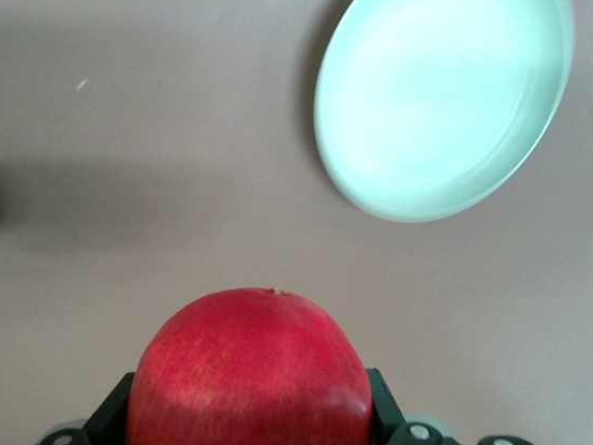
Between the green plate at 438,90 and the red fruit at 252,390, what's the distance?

Somewhere around 32.7 cm.

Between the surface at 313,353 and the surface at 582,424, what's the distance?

Somewhere around 80.5 cm.

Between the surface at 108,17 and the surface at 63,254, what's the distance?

Somewhere around 19.3 cm.

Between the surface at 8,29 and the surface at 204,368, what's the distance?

Somewhere around 28.7 cm.

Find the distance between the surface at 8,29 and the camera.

Close to 26.9 cm.

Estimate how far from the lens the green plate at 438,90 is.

Somewhere near 36.0 cm.

